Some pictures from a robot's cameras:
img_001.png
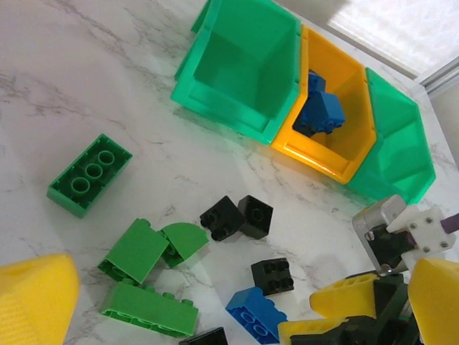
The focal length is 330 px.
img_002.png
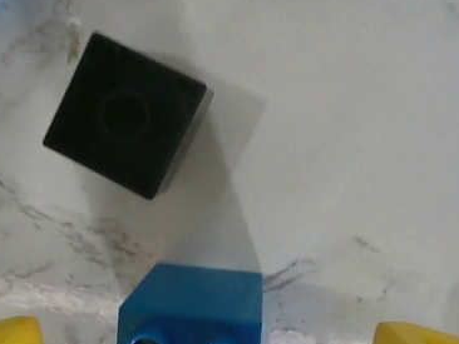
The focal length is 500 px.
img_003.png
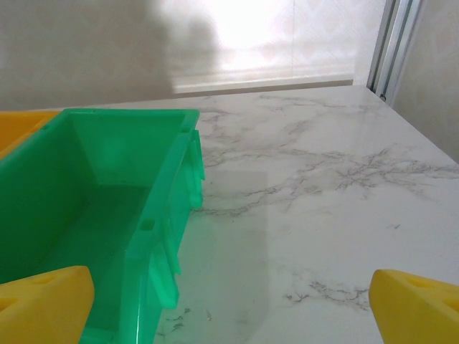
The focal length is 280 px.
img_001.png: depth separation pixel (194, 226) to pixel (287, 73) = 4.0 inches
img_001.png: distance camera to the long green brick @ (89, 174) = 10.6 inches
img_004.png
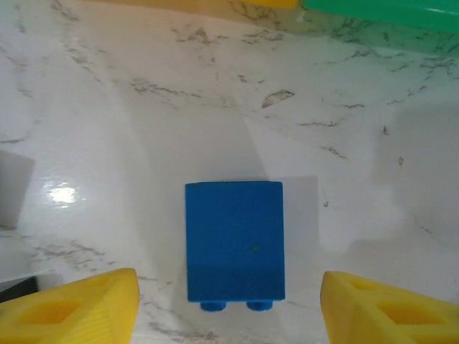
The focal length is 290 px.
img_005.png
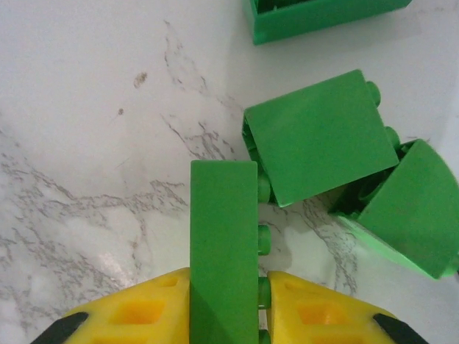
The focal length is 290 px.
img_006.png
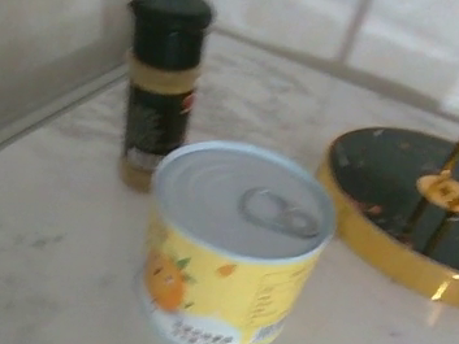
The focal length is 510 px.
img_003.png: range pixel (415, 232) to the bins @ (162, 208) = 7.8 inches
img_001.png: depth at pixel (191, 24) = 17.2 inches
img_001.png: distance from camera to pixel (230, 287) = 12.0 inches
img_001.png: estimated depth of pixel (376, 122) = 16.4 inches
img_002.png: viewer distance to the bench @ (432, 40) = 5.3 inches
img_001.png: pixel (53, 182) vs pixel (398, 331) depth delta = 2.1 inches
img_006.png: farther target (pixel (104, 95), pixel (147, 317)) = pixel (104, 95)
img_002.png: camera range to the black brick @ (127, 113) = 4.8 inches
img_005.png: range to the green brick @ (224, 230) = 3.2 inches
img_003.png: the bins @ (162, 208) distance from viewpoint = 5.9 inches
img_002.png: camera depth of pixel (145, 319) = 4.2 inches
